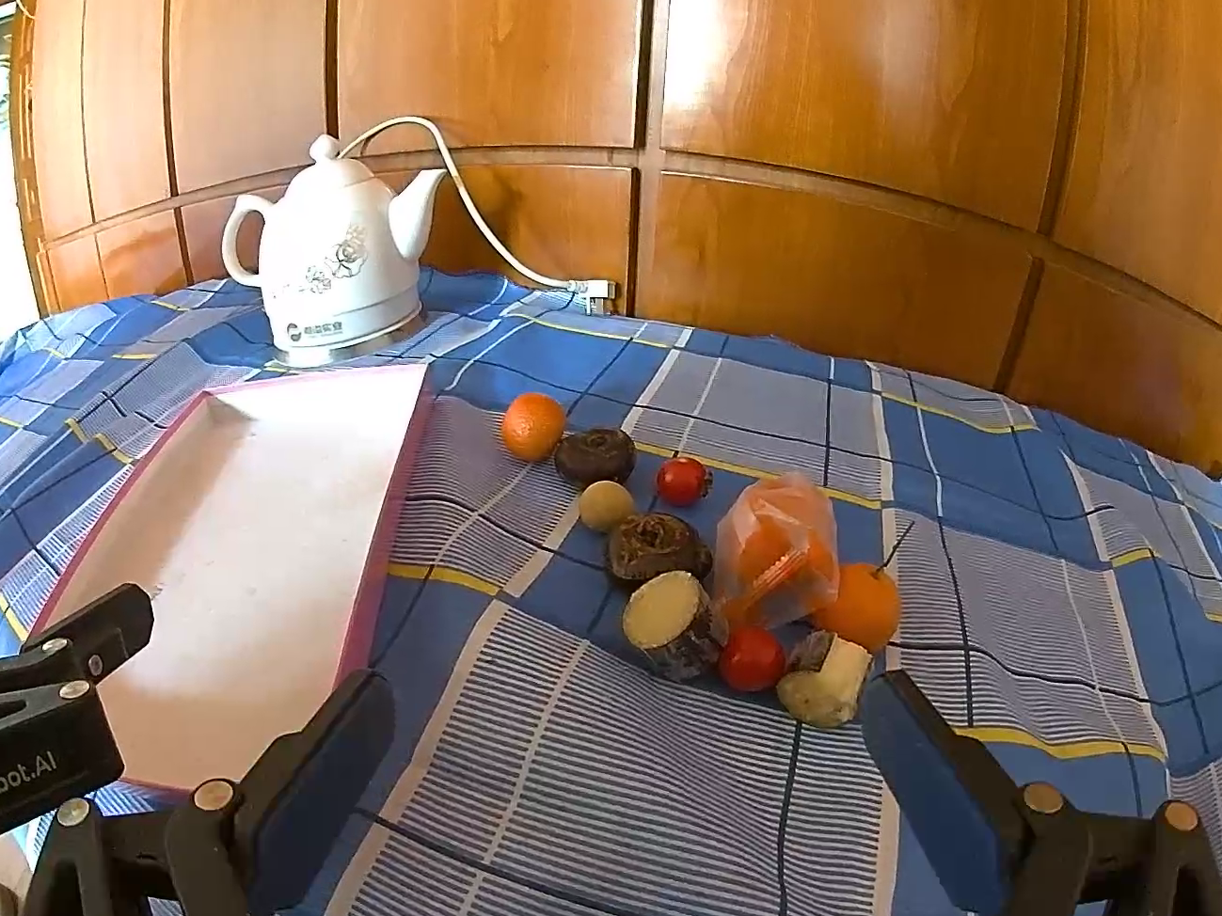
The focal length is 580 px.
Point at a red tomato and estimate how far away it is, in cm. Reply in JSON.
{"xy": [751, 662], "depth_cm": 21.6}
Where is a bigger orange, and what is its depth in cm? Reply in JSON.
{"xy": [531, 420], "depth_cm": 32.4}
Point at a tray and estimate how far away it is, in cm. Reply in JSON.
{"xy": [254, 522], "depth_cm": 27.6}
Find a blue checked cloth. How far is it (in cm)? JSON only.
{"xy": [583, 862], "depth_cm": 15.7}
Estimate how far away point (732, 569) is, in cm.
24.3
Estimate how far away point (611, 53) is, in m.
0.412
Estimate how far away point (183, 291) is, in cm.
64.9
